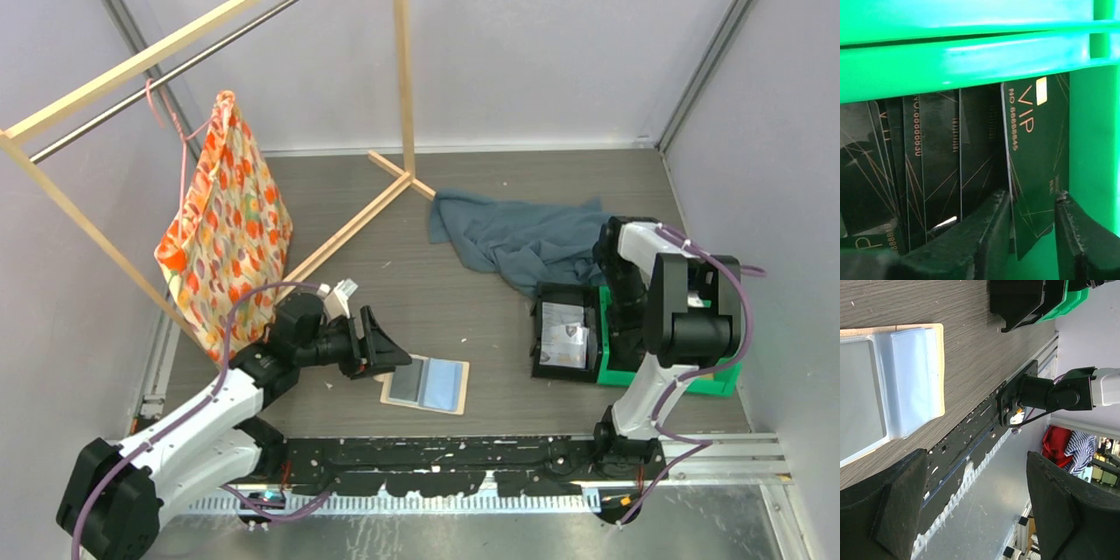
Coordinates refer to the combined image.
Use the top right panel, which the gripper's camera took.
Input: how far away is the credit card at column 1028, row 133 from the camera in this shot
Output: Approx. 0.140 m
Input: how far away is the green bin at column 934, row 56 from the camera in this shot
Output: Approx. 0.071 m
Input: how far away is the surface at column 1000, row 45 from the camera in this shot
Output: Approx. 0.074 m
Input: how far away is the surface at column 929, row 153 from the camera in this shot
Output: Approx. 0.140 m
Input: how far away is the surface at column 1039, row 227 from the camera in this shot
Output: Approx. 0.155 m
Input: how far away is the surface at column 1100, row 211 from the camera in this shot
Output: Approx. 0.153 m
